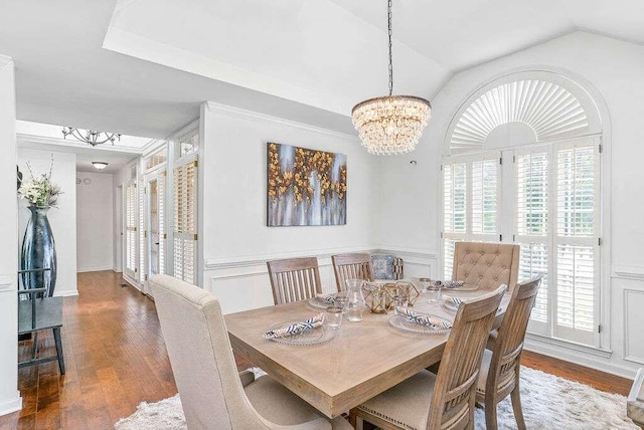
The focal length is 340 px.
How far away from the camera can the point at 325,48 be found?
309cm

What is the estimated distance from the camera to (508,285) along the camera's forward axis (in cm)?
269

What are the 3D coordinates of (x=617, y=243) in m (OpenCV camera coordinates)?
(2.56, 0.25, 2.91)

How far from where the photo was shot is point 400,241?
4633mm

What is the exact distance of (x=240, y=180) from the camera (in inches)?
141

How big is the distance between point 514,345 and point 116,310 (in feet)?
16.6

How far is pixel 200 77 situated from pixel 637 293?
13.3 feet

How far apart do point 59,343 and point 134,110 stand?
7.61 ft

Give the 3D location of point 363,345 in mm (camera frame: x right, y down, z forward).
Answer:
(193, 601, 1554)

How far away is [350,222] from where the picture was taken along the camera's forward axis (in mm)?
4680

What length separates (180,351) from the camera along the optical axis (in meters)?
1.26

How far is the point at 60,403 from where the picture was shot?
2.46m

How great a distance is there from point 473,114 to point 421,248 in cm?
173

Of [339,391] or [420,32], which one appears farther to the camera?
[420,32]

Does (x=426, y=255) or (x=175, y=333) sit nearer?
(x=175, y=333)

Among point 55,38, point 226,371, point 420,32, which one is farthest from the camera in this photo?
point 420,32

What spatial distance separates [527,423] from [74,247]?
22.2 feet

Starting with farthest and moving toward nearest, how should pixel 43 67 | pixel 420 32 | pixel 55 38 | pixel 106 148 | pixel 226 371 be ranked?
pixel 106 148
pixel 420 32
pixel 43 67
pixel 55 38
pixel 226 371

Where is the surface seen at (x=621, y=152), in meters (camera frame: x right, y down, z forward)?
(2.58, -0.54, 2.90)

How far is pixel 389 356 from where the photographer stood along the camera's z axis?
1.43 m

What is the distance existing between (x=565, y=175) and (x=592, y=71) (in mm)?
944

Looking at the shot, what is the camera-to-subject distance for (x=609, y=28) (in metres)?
2.75

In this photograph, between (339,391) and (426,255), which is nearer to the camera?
(339,391)
